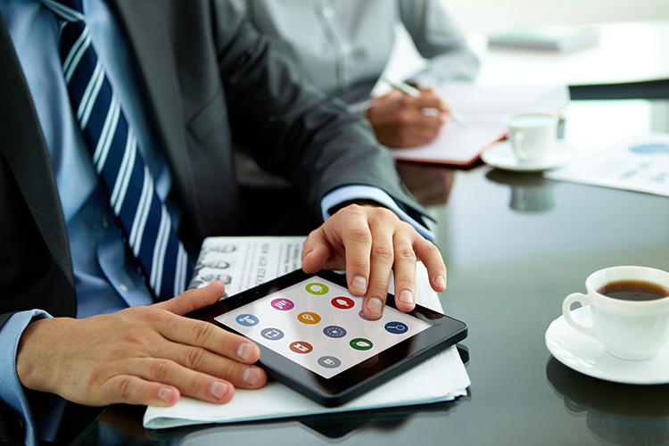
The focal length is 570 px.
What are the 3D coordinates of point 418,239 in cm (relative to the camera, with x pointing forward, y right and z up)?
(69, 10, -2)

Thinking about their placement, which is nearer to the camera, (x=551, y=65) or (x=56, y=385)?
(x=56, y=385)

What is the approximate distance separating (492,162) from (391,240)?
44 centimetres

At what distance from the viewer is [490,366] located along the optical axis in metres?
0.51

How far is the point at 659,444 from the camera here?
403 millimetres

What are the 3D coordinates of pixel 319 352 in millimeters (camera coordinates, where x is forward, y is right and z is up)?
(496, -13, -114)

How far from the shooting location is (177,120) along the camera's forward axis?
1040mm

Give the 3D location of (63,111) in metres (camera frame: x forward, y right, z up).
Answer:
(0.86, -0.41, 0.17)

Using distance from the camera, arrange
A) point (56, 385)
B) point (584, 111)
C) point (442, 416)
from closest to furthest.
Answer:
point (442, 416), point (56, 385), point (584, 111)

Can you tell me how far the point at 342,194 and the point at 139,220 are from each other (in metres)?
0.33

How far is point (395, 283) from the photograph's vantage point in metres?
0.60

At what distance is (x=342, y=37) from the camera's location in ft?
5.10

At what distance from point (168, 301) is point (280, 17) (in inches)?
41.0

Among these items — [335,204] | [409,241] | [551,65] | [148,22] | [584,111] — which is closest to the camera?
[409,241]

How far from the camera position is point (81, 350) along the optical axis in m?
0.57

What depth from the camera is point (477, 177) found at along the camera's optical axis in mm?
1011

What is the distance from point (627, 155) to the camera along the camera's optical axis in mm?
1018

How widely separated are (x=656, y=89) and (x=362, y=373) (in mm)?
1238

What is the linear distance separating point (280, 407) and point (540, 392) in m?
0.22

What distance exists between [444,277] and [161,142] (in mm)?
630

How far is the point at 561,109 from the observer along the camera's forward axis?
1.27 metres

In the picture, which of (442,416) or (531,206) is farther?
(531,206)

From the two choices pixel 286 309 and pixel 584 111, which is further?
pixel 584 111
